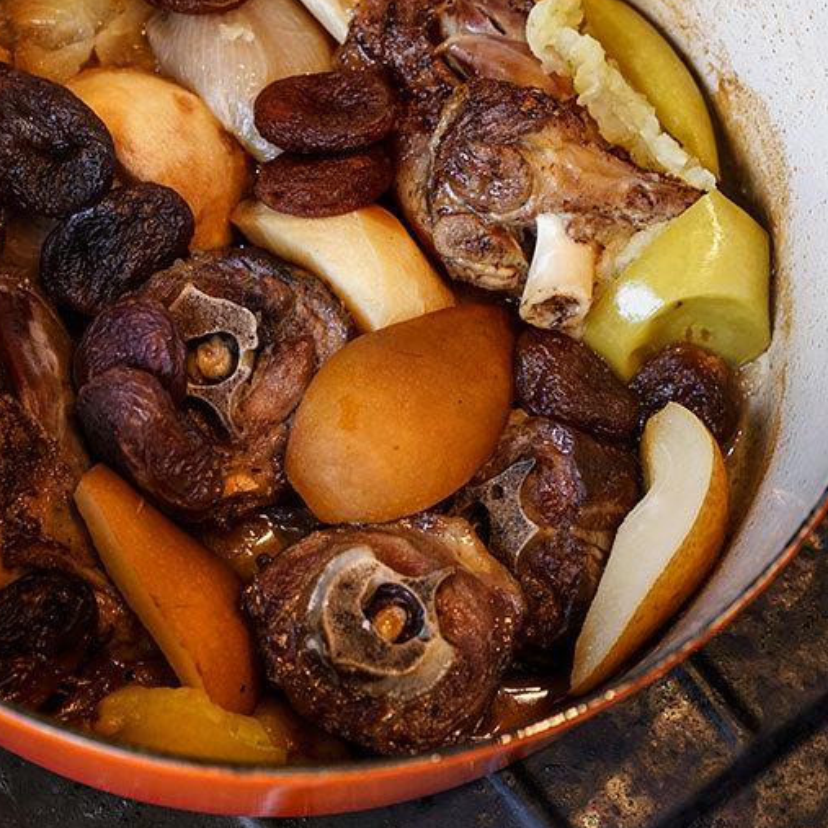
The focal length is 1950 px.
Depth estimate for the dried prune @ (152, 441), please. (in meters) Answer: Approx. 0.425 meters
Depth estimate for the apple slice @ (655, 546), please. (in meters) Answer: Approx. 0.424 meters
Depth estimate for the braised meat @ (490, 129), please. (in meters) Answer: Approx. 0.455 meters
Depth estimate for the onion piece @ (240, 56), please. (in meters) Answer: Approx. 0.482 meters
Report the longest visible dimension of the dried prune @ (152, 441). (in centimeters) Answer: Approx. 4.0 centimeters
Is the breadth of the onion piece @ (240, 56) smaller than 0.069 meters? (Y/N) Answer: Y
